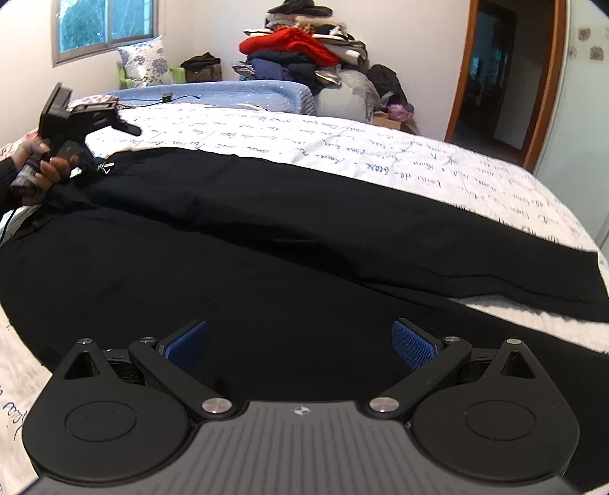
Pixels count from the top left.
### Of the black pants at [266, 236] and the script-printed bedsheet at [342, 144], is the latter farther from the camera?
yes

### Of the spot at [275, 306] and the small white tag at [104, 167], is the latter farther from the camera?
yes

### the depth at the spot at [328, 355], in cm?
17.0 centimetres

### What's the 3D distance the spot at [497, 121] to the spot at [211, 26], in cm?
344.6 centimetres

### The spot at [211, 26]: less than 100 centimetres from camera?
no

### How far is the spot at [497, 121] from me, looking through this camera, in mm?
2672 millimetres

